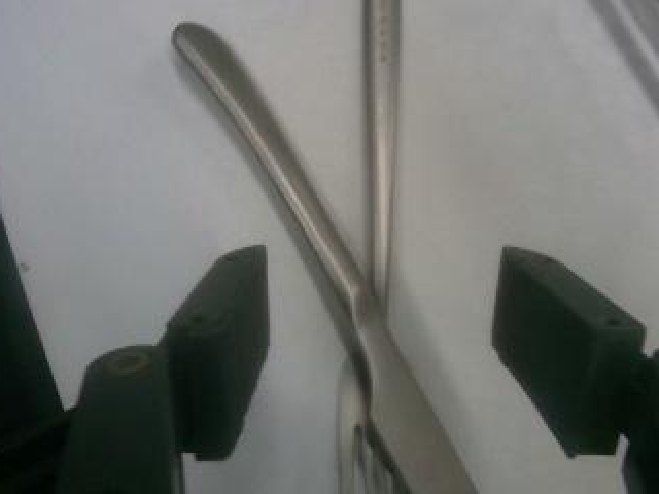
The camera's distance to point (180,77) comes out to 158 millimeters.
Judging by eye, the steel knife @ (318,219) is 144 millimeters from the camera.
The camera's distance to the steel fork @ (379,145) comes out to 152 millimeters.
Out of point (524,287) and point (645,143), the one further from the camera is point (645,143).
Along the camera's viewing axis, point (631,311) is 145 millimeters out.
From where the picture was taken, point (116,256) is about 146 millimeters away.
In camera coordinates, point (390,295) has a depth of 145 millimeters.
